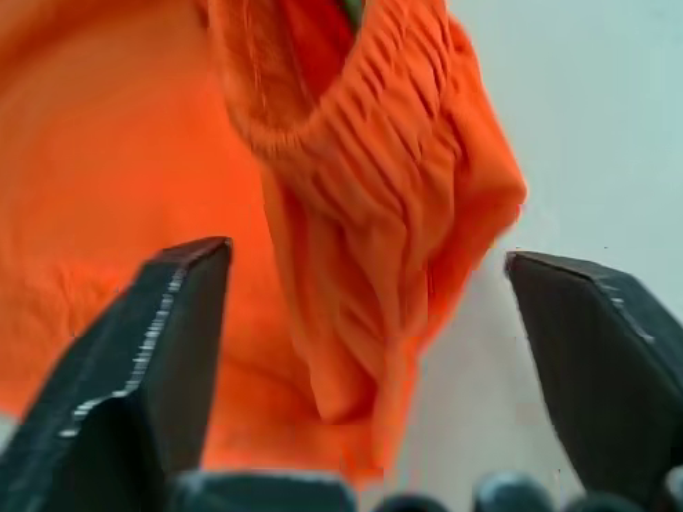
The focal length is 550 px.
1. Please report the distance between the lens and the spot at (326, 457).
It's 155 mm away.
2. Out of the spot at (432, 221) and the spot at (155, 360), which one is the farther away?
The spot at (432, 221) is deeper.
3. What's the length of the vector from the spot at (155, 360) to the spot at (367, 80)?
approx 54 mm
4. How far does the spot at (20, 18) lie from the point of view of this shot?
It's roughly 234 mm from the lens.
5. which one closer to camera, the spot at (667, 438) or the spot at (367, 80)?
The spot at (667, 438), by the look of it.
